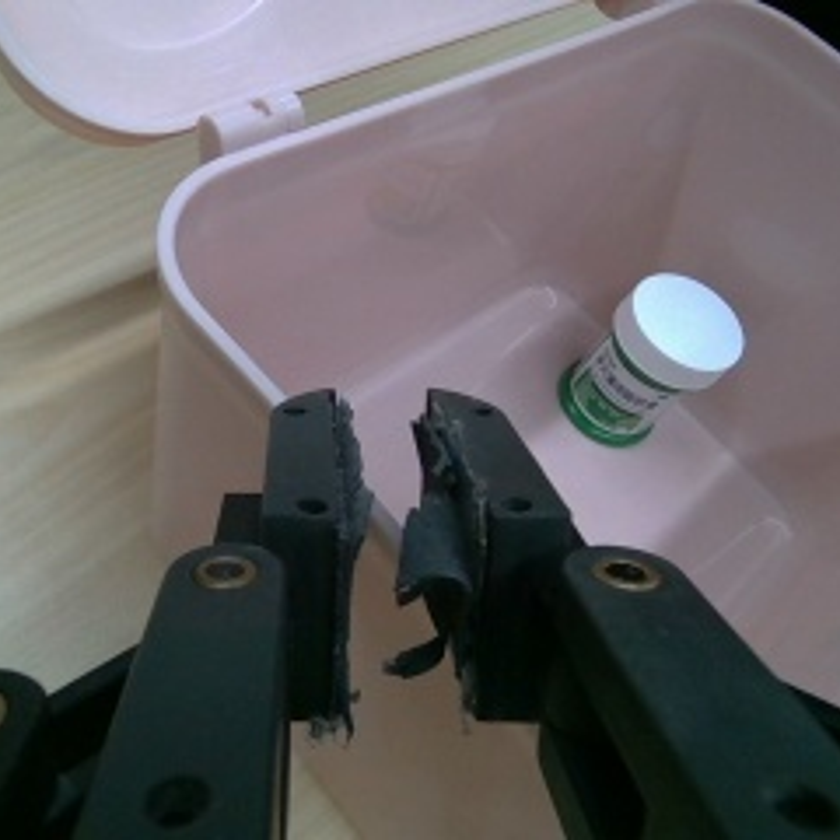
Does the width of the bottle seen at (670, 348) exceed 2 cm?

Yes

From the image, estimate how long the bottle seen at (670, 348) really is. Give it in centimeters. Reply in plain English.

around 6.6 cm

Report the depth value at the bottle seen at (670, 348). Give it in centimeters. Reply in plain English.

Around 24.2 cm.

